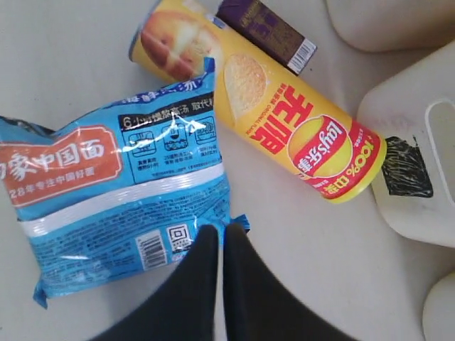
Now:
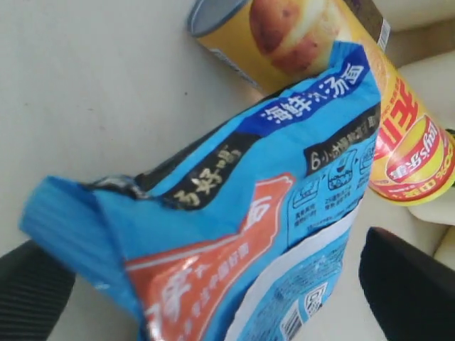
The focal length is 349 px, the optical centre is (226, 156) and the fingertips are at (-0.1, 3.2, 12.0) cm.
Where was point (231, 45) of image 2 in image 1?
[142, 63]
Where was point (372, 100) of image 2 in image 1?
[203, 92]
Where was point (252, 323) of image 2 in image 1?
[97, 220]
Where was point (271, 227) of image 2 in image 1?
[115, 164]
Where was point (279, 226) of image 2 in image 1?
[123, 166]
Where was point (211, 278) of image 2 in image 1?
[58, 176]
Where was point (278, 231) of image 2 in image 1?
[122, 168]
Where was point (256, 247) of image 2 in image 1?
[101, 173]
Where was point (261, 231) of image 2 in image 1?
[104, 164]
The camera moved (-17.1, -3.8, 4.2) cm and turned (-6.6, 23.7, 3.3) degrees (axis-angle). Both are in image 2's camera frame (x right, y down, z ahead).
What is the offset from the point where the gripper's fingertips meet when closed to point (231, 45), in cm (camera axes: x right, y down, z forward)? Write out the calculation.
Match in image 1: (142, 63)
Lens distortion: small
Corrected for the turn = (142, 63) rotated by (6.6, -23.7, -3.3) degrees = (-57, 2)
Disparity in x = -57 - 231 = -288 px
Pixels from centre = -57 - 226 = -283 px
Depth = (focal length * move right - pixels from centre * move ahead) / disparity = (349 * (-17.1) - (-283) * 4.2) / (-288) = (-5967.9 - (-1188.6)) / (-288) = -4779.3 / (-288) = 16.6 cm
Right of the camera = (x - centre x) * depth / focal length = (231 - 226) * 16.6 / 349 = 0.2 cm
Down from the camera = (y - centre y) * depth / focal length = (45 - 156) * 16.6 / 349 = -5.3 cm
From the fingertips = (right, down, depth) - fingertips = (0.2, -5.3, 16.6) - (-0.1, 3.2, 12.0) = (0.3, -8.5, 4.6) cm
Would closing now pinch that exact spot? no
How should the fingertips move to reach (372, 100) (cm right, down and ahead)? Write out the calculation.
Match in image 1: (203, 92)
Lens distortion: small
Corrected for the turn = (203, 92) rotated by (6.6, -23.7, -3.3) degrees = (35, 44)
Disparity in x = 35 - 372 = -337 px
Pixels from centre = 35 - 226 = -191 px
Depth = (focal length * move right - pixels from centre * move ahead) / disparity = (349 * (-17.1) - (-191) * 4.2) / (-337) = (-5967.9 - (-802.2)) / (-337) = -5165.7 / (-337) = 15.3 cm
Right of the camera = (x - centre x) * depth / focal length = (372 - 226) * 15.3 / 349 = 6.4 cm
Down from the camera = (y - centre y) * depth / focal length = (100 - 156) * 15.3 / 349 = -2.5 cm
From the fingertips = (right, down, depth) - fingertips = (6.4, -2.5, 15.3) - (-0.1, 3.2, 12.0) = (6.5, -5.7, 3.3) cm
Would closing now pinch that exact spot? no
